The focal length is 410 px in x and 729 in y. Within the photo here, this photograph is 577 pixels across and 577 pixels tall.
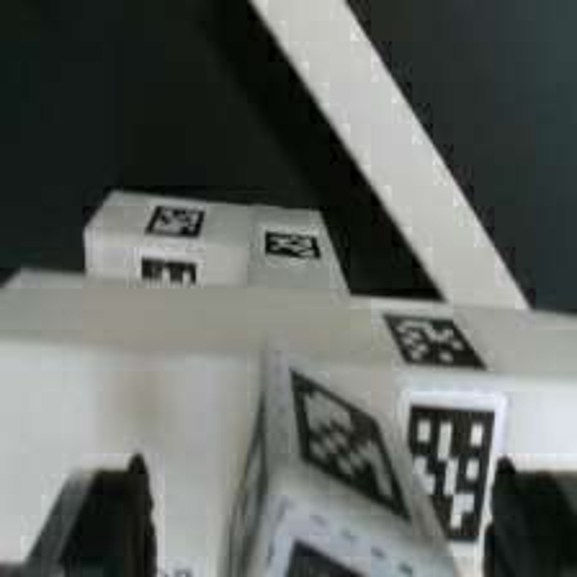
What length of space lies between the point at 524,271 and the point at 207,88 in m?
0.15

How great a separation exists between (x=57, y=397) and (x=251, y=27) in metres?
0.12

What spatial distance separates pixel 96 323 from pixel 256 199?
9.7cm

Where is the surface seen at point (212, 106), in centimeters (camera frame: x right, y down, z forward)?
(-3.4, -4.2, 17.3)

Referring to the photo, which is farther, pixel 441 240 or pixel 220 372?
pixel 441 240

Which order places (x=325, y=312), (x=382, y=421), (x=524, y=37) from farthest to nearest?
1. (x=524, y=37)
2. (x=325, y=312)
3. (x=382, y=421)

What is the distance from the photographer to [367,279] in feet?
0.62

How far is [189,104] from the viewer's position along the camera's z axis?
172mm

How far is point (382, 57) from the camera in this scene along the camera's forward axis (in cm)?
17.4

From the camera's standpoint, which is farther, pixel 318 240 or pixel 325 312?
pixel 318 240

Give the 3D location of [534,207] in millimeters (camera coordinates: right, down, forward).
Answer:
(112, -20, 189)

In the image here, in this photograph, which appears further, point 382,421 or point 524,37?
point 524,37

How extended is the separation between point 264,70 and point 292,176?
2.8 centimetres

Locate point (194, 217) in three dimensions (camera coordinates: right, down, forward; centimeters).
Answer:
(-4.0, -1.5, 16.6)

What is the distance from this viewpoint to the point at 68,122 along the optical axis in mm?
171

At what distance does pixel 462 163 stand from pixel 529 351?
0.298ft

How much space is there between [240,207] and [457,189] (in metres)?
0.09

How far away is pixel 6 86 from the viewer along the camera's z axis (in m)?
0.17

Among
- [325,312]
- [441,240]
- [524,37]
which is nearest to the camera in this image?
[325,312]

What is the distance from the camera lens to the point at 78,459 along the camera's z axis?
0.09 metres

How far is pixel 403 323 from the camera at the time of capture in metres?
0.10

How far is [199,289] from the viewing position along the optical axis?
0.354 ft

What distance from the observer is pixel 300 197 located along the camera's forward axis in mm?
181
